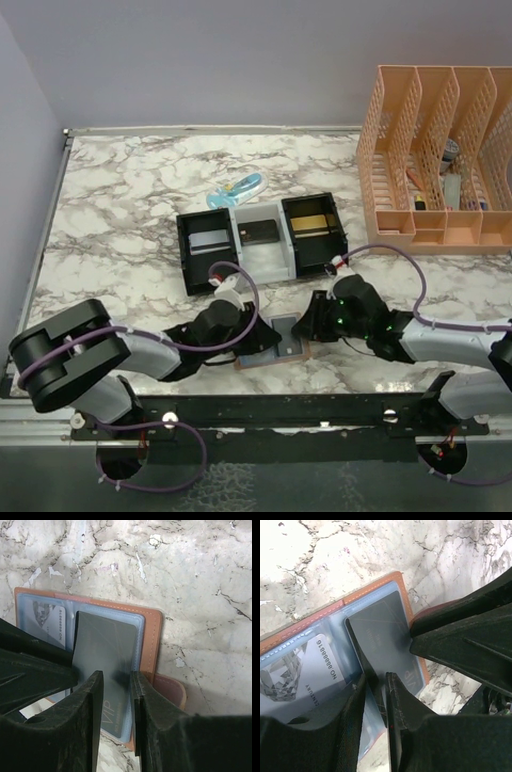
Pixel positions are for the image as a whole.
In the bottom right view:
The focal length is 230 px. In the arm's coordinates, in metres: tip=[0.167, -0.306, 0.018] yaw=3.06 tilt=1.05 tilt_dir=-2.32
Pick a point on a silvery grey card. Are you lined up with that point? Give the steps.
Silvery grey card: at (287, 677)
Spot straight below the gripper: (372, 676)
Offset right in the image ≈ -0.056 m
Offset up in the image ≈ 0.009 m
Image right, in the arm's axes = (cos(yaw), sin(yaw)) = (cos(3.06), sin(3.06)) = (-0.997, 0.082)
Image up, in the arm's axes = (-sin(yaw), cos(yaw)) = (-0.082, -0.997)
Move = offset right * image right + offset up * image up = -0.056 * (-0.997, 0.082) + 0.009 * (-0.082, -0.997) = (0.055, -0.014) m
Target = tip + move = (0.167, -0.306) + (0.055, -0.014) = (0.222, -0.320) m
Length of the move = sqrt(0.055^2 + (-0.014)^2) = 0.057 m
Lined up (within 0.02 m)? 0.057 >= 0.02, so no
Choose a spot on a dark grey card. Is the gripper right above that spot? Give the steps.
Dark grey card: at (382, 633)
Spot straight below the gripper: (372, 676)
Offset right in the image ≈ 0.010 m
Offset up in the image ≈ 0.028 m
Image right, in the arm's axes = (cos(yaw), sin(yaw)) = (cos(3.06), sin(3.06)) = (-0.997, 0.082)
Image up, in the arm's axes = (-sin(yaw), cos(yaw)) = (-0.082, -0.997)
Move = offset right * image right + offset up * image up = 0.010 * (-0.997, 0.082) + 0.028 * (-0.082, -0.997) = (-0.012, -0.027) m
Target = tip + move = (0.167, -0.306) + (-0.012, -0.027) = (0.155, -0.333) m
Length of the move = sqrt((-0.012)^2 + (-0.027)^2) = 0.030 m
Lined up (within 0.02 m)? 0.030 >= 0.02, so no
